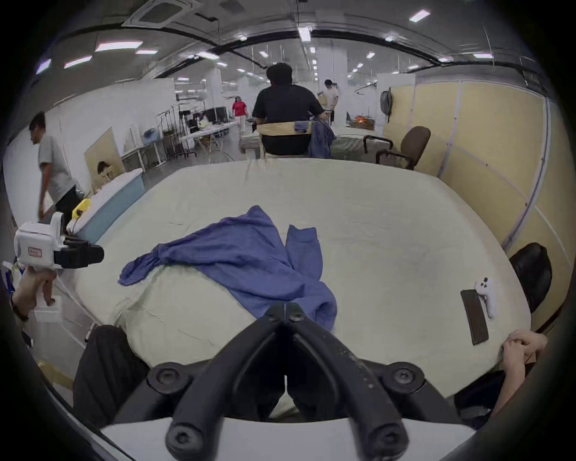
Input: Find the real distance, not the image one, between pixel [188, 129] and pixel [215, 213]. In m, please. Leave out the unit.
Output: 5.706
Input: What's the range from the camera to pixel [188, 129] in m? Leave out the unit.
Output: 4.252
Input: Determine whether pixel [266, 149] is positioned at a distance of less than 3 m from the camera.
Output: yes
